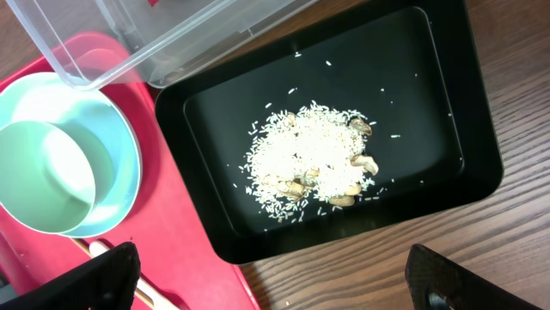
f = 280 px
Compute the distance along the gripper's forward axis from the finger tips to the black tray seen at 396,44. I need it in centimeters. 20.0 cm
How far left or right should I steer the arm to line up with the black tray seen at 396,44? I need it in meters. right by 0.112 m
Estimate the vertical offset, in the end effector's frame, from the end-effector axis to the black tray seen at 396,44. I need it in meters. up by 0.057 m
